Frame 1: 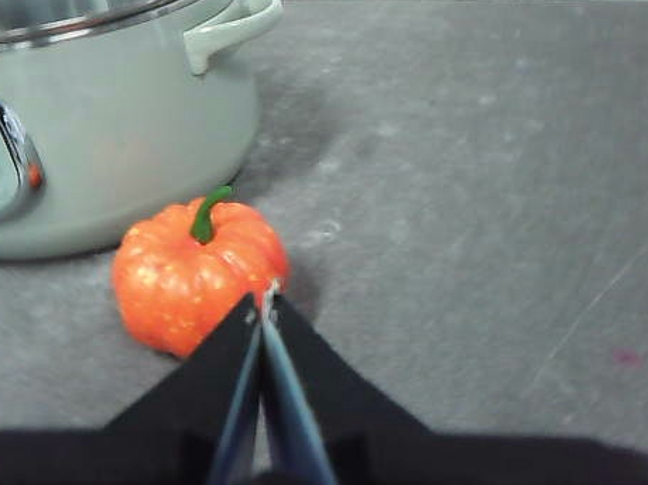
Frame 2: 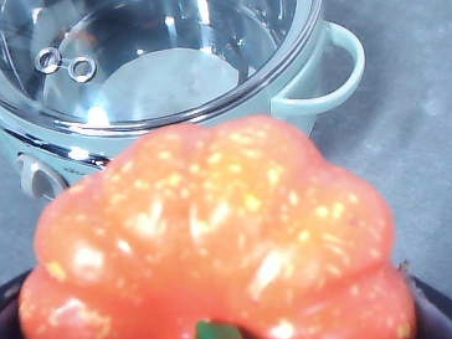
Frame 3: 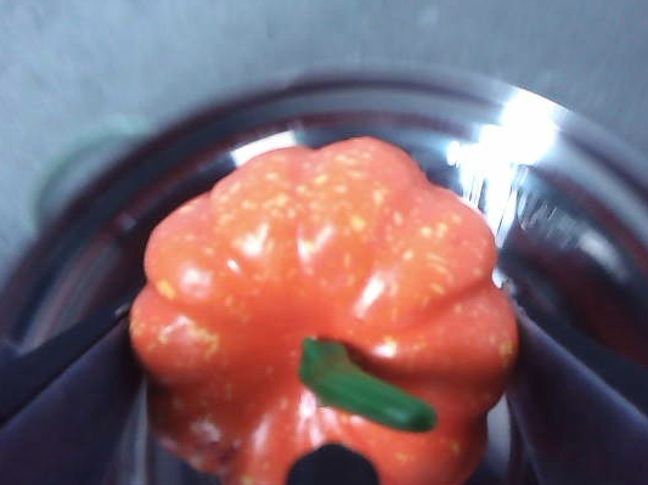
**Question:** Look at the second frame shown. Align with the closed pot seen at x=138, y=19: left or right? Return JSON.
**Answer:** {"answer": "left"}

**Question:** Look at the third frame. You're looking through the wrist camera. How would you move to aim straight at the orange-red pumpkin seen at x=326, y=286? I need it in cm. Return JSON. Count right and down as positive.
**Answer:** {"right_cm": 0.1, "down_cm": -2.2}

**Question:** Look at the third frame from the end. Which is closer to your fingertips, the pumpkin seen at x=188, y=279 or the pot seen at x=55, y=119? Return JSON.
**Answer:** {"answer": "pumpkin"}

